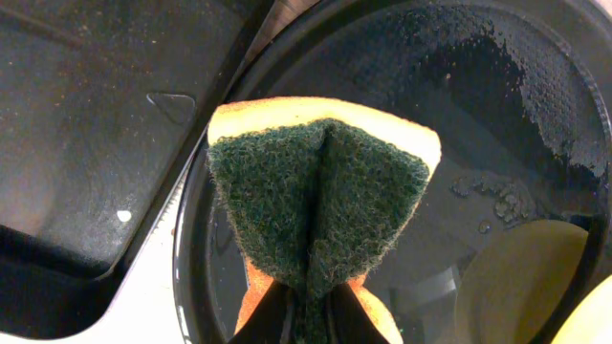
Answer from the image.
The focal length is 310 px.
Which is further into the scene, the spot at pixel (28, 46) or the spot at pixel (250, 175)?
My answer is the spot at pixel (28, 46).

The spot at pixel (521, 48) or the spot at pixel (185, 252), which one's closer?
Looks like the spot at pixel (185, 252).

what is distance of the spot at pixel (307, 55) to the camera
Around 173 mm.

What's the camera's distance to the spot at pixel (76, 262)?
That's 169 mm.

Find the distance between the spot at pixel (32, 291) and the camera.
The camera is 152 mm from the spot at pixel (32, 291).

